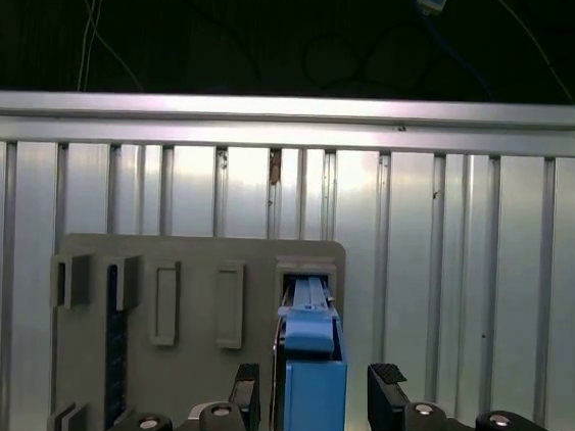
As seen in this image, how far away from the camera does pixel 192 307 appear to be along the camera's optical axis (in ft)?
0.949

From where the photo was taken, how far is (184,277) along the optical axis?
290 millimetres

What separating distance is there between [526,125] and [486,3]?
0.949 m

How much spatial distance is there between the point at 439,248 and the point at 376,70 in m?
0.832

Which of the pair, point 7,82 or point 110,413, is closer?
point 110,413

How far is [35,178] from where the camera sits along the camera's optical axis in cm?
30.4

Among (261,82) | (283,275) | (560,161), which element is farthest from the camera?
(261,82)

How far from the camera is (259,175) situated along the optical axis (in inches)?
11.73

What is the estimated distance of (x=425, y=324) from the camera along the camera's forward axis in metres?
0.293

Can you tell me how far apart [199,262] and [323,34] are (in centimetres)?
91.0

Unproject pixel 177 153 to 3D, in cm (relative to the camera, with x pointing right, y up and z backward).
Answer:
(-8.1, 4.5, -30.0)

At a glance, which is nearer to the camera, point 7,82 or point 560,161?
point 560,161

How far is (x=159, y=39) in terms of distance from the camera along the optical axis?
1.049 meters

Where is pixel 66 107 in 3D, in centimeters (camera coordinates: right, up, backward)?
(-16.3, 8.0, -30.0)

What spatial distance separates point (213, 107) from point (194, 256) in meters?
0.109

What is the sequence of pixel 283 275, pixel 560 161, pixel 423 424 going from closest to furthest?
1. pixel 423 424
2. pixel 283 275
3. pixel 560 161

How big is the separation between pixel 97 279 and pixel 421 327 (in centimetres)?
23.7

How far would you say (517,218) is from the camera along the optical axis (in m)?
0.291

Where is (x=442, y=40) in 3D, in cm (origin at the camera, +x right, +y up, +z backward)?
(39.6, 44.7, -102.8)

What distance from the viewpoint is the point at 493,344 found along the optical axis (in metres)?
0.292

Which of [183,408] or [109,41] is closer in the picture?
[183,408]

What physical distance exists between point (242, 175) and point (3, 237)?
7.39 inches

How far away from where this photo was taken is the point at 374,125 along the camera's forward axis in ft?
0.969
